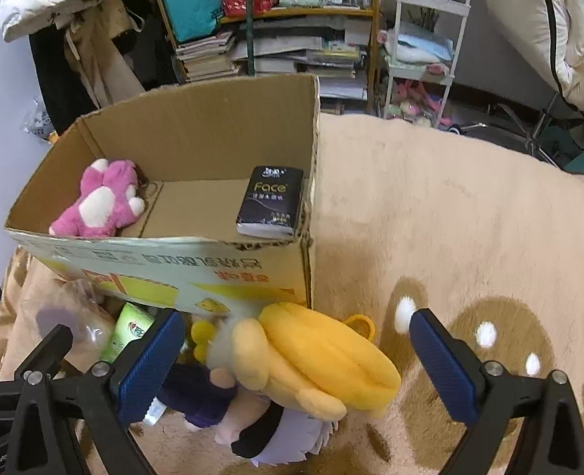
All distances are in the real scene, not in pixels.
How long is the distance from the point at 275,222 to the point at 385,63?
0.71m

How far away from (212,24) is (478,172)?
84.0 centimetres

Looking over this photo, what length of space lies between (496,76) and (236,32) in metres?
1.11

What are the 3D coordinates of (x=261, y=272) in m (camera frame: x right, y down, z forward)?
(-0.013, 0.015, 0.114)

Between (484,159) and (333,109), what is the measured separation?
74.4 cm

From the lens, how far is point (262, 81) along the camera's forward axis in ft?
0.57

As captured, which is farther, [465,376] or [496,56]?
[496,56]

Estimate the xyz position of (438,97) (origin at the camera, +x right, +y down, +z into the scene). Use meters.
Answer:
(0.610, -0.579, 0.906)

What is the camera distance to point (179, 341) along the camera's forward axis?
0.10m

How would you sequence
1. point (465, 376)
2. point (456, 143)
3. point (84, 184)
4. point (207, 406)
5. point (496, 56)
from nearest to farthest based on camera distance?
point (465, 376), point (207, 406), point (84, 184), point (456, 143), point (496, 56)

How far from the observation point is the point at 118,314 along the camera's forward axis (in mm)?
205

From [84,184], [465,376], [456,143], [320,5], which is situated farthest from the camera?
[320,5]

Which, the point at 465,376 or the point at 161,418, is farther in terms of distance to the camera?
the point at 161,418

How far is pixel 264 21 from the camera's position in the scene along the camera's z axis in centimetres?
66.9

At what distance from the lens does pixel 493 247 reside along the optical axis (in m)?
0.20

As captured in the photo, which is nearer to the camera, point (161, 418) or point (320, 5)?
point (161, 418)

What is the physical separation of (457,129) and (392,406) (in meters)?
1.00

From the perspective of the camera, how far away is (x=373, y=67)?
74.3 centimetres

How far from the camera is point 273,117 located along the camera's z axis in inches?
7.83

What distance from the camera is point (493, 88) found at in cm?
86.0

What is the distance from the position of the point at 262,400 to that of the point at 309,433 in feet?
0.11

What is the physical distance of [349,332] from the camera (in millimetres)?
109

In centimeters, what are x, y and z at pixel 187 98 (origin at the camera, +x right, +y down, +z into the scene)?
(-8.5, -11.1, 18.8)
